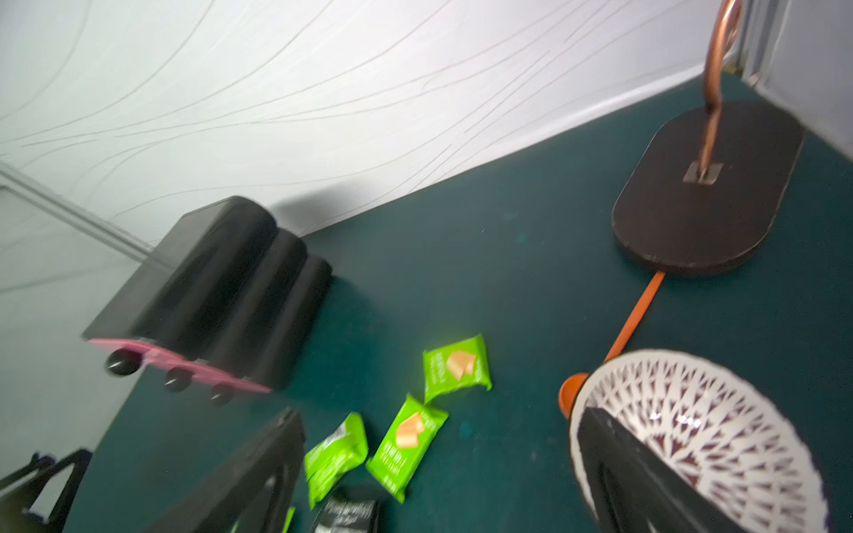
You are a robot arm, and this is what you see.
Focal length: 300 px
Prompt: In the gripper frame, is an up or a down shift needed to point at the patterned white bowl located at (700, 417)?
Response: down

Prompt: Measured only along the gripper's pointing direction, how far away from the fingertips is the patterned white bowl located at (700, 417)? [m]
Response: 0.08 m

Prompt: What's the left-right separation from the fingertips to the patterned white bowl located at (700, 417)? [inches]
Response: 7 in to the right

